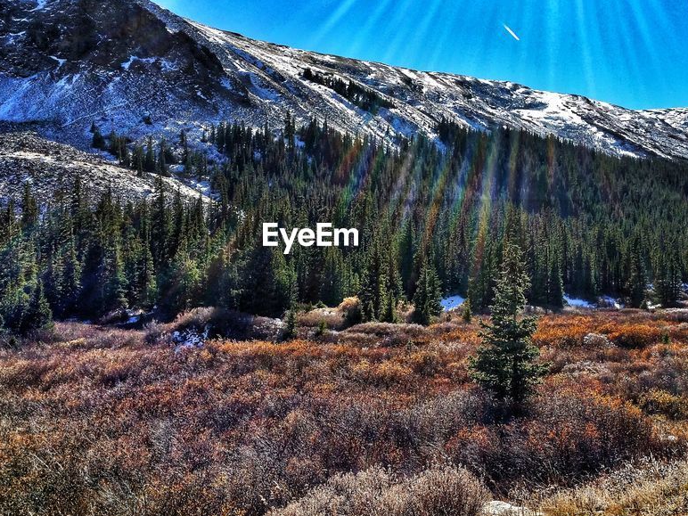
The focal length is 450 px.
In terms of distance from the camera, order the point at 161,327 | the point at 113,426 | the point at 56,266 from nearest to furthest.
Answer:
the point at 113,426 → the point at 161,327 → the point at 56,266

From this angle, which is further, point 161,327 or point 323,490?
point 161,327

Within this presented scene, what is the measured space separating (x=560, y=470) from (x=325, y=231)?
57.1m

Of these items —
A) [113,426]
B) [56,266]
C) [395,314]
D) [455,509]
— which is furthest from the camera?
[56,266]

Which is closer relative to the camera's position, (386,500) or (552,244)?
(386,500)

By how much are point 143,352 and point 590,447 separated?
19.2 meters

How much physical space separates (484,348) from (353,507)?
346 inches

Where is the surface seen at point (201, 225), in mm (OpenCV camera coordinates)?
(-18963, -4741, 66039)

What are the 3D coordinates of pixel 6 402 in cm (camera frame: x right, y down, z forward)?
(-954, 413, 1495)

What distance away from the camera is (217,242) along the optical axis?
55.9 metres

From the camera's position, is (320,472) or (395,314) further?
(395,314)

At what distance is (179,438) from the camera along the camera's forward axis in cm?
1130

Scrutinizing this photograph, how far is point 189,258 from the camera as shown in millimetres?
52897

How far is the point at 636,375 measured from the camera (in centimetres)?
1607

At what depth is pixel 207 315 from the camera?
32.5 meters

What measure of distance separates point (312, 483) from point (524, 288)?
32.0ft

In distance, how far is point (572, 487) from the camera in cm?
802

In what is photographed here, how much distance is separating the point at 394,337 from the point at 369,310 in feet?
33.3

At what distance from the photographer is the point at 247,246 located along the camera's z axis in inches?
1883

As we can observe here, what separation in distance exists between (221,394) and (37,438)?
15.8 ft

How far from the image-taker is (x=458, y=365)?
1933 centimetres

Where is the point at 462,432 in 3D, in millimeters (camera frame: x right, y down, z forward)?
(2973, 4260, 10855)

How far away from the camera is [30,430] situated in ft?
40.8
